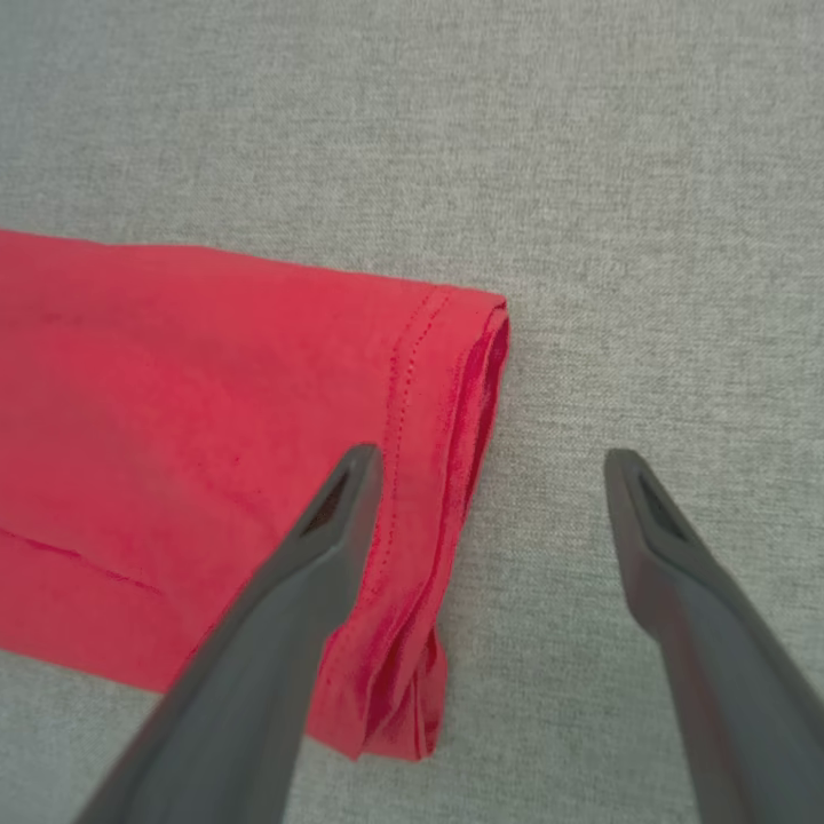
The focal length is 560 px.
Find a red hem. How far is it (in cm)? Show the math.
Location: (427, 458)
Edges: (370, 751), (460, 301)
Span in the image = sqrt((460 - 370)^2 + (751 - 301)^2) = 459 px
True span ≈ 11.5 cm
Distance from the camera = focal length * true span / span in the image = 560 * 11.5 / 459 = 14.0 cm
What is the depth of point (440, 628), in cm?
14.8
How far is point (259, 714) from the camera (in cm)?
6.1
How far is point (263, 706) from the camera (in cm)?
6.2
